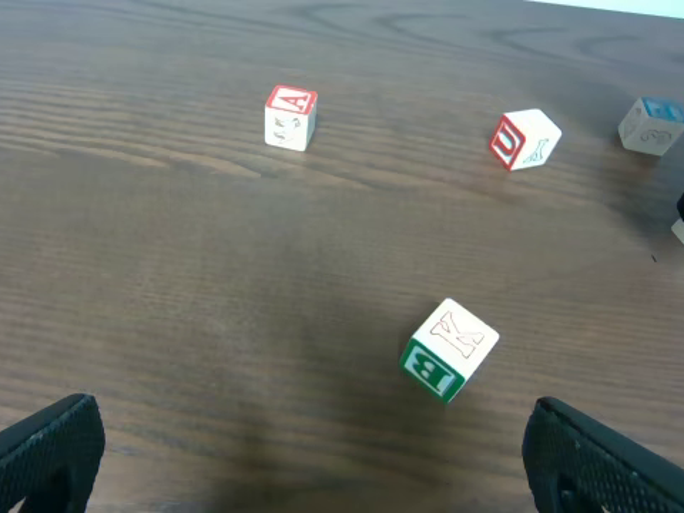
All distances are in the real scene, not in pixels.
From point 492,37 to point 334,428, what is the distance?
42.7 centimetres

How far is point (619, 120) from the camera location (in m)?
0.405

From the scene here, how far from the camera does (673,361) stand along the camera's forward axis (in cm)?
25.8

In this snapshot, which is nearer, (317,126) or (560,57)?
(317,126)

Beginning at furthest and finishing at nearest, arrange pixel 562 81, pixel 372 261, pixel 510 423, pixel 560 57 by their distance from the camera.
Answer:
1. pixel 560 57
2. pixel 562 81
3. pixel 372 261
4. pixel 510 423

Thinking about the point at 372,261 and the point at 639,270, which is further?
the point at 639,270

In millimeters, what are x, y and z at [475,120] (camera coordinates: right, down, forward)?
(106, -109, 378)

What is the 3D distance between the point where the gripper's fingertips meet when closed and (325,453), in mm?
118

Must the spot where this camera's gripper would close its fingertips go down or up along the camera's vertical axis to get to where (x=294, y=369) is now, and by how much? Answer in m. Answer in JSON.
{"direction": "down", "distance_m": 0.021}

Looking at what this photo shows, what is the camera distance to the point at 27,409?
7.59 inches

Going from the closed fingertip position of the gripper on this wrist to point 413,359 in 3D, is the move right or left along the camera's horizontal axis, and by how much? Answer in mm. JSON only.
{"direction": "right", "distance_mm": 41}

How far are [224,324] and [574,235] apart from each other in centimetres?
22.8

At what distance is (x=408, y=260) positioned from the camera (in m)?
0.277

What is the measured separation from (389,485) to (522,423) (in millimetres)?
72

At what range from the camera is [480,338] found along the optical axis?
213mm

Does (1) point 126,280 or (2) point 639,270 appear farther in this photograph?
(2) point 639,270

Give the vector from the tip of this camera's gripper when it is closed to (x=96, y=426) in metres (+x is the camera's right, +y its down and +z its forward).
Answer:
(-0.043, 0.001, -0.003)

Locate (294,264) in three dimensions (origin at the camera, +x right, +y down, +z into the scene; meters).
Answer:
(-0.028, 0.004, 0.263)

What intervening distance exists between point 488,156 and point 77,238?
0.283 m

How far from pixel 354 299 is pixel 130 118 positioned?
8.41 inches

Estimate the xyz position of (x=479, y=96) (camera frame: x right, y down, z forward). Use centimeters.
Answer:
(11.6, -13.6, 40.1)

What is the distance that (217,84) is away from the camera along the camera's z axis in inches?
14.34

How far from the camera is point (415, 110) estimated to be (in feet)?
1.231

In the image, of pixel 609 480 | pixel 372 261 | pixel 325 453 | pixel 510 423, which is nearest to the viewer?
pixel 609 480

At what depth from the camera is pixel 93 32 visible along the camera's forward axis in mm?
393

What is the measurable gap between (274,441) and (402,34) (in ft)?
1.319

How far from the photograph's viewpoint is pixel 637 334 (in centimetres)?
26.5
